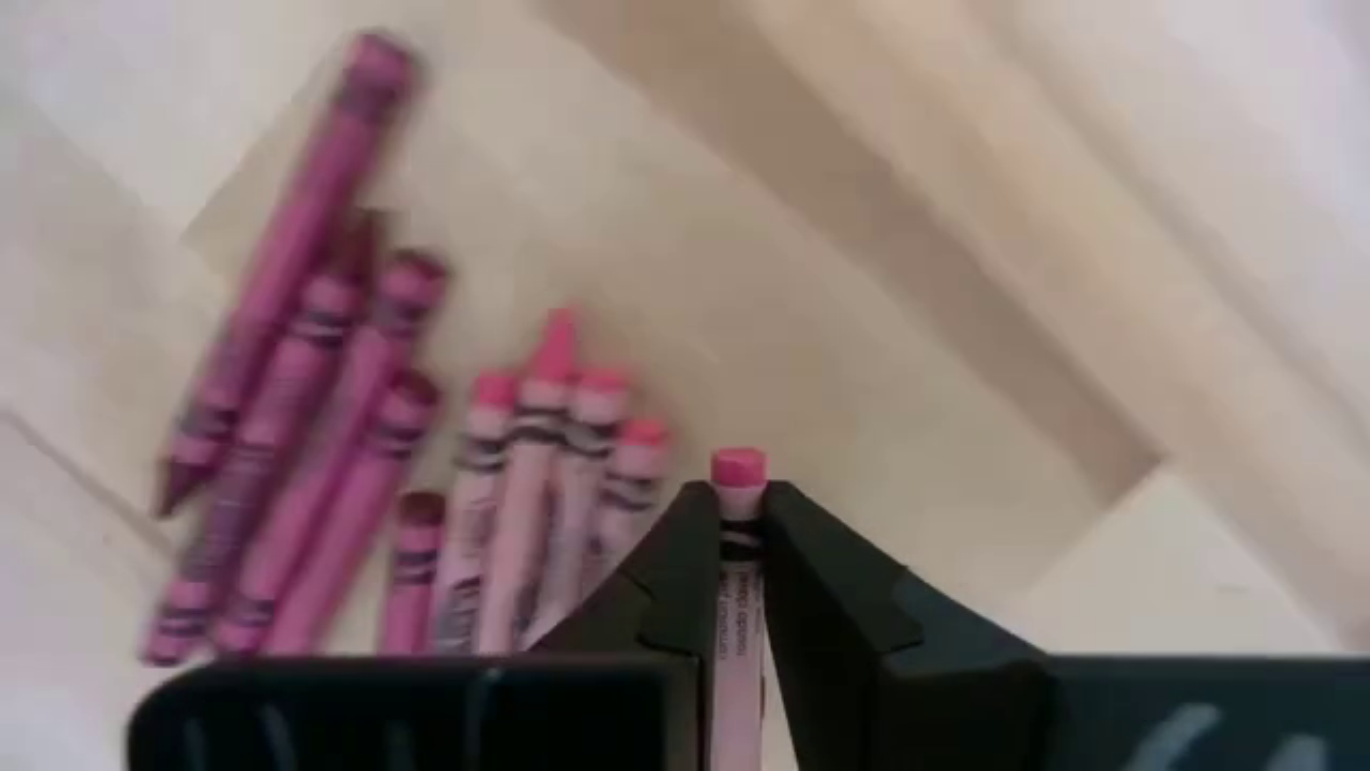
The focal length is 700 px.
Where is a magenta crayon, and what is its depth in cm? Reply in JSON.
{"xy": [377, 78], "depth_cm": 10.8}
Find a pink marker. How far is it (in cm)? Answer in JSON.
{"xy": [407, 414], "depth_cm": 11.5}
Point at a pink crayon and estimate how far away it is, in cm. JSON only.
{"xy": [482, 446], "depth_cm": 11.6}
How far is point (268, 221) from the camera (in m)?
0.116
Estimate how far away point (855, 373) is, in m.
0.118
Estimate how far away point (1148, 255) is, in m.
0.113
